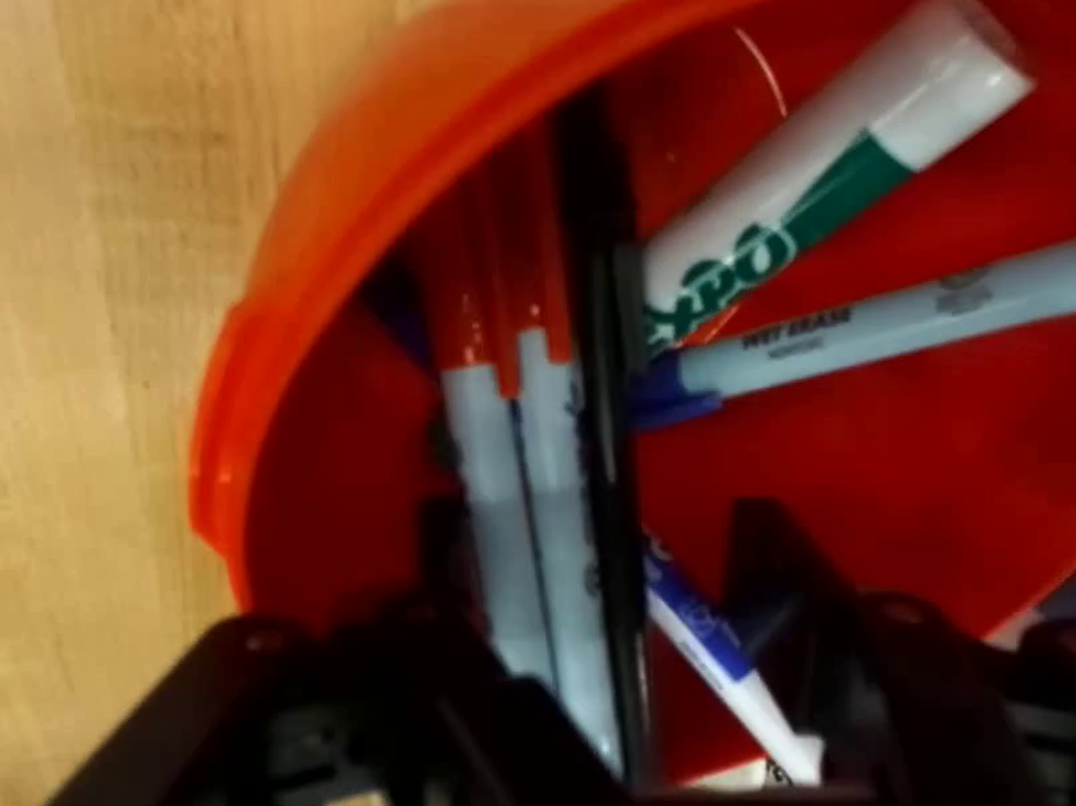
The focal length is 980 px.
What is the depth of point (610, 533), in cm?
14.3
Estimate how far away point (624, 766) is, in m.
0.15
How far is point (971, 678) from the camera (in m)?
0.10
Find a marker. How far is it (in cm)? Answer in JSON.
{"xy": [936, 82], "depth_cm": 11.2}
